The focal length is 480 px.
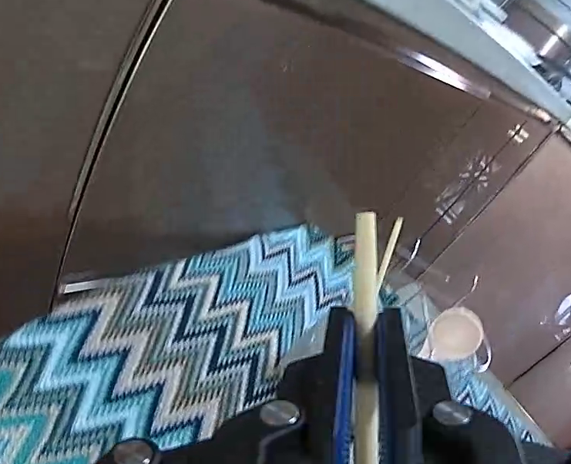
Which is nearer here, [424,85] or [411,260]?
[424,85]

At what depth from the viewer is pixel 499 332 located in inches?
50.97

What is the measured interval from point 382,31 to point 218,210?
24.2 centimetres

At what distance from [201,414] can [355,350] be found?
0.289 metres

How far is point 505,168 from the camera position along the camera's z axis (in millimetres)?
1102

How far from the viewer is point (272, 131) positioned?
435 mm

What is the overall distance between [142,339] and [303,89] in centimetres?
26.0

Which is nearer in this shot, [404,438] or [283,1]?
[404,438]

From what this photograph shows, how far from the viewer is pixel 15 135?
0.273m

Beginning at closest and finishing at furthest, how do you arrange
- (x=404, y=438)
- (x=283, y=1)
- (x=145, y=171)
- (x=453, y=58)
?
(x=404, y=438) → (x=283, y=1) → (x=145, y=171) → (x=453, y=58)

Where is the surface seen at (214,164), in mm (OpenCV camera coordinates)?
(-66, -60, 428)

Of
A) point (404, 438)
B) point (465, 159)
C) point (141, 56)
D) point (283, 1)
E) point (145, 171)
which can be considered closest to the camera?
point (404, 438)

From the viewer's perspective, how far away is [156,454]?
0.073 m

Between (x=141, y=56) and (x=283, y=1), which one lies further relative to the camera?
(x=283, y=1)

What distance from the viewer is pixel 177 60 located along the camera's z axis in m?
0.306

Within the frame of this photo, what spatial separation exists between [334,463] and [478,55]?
574 mm

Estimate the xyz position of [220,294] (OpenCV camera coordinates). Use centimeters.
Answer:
(-6.6, 6.3, 47.0)

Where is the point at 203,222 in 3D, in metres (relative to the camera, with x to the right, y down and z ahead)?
(-0.086, -0.009, 0.490)

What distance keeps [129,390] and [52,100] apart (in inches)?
8.61

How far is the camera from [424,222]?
1.003m

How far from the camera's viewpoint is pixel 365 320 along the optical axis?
4.68 inches

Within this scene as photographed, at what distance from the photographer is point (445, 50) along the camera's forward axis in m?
0.489

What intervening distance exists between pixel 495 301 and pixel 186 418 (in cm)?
117.4
